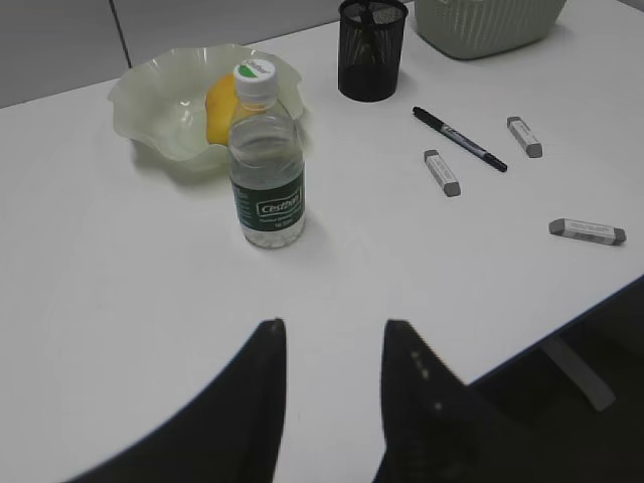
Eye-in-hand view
In this photo, which way should my eyes move to go from the grey-ended white eraser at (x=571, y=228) to the bottle at (x=267, y=163), left or right? -> Left.
Which way, right or left, should you tell someone standing behind the camera and facing the same way to turn so the grey-ended white eraser is straight ahead? -> Right.
Is the statement 'the bottle at (x=267, y=163) is to the right of the gripper, as the camera sees it' true or false? -> False.
